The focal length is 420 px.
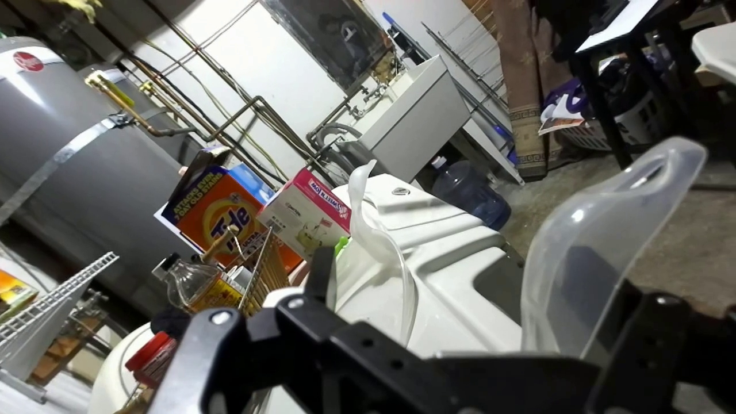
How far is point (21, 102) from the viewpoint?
1273 mm

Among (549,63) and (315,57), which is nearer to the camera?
(549,63)

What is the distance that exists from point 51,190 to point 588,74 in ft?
6.11

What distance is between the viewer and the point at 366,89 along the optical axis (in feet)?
9.07

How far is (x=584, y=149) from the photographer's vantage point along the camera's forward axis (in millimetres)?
2288

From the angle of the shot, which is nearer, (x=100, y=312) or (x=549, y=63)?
(x=100, y=312)

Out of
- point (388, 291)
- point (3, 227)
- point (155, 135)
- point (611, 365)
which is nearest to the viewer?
point (611, 365)

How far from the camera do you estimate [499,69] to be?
10.022 ft

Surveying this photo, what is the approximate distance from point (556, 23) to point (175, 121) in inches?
85.94

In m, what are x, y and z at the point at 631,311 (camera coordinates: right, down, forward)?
(0.072, 0.028, 0.116)

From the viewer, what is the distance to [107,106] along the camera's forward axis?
1472 millimetres

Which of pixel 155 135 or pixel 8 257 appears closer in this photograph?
pixel 8 257

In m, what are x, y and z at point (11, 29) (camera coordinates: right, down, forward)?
(-1.715, -0.865, 2.019)

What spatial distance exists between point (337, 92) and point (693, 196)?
77.20 inches

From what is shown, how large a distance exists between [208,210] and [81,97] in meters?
0.89

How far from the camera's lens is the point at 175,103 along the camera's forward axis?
7.793 feet

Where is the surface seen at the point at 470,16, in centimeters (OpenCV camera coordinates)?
(69.7, -136.2, 297.6)

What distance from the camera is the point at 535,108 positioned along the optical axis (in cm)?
246.8

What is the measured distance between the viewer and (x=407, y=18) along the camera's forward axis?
9.330 feet

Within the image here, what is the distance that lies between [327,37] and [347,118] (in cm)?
51.8

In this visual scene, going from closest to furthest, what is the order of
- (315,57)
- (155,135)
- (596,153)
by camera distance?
1. (155,135)
2. (596,153)
3. (315,57)

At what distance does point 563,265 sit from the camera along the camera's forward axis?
149 mm

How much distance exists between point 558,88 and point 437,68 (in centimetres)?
75.0
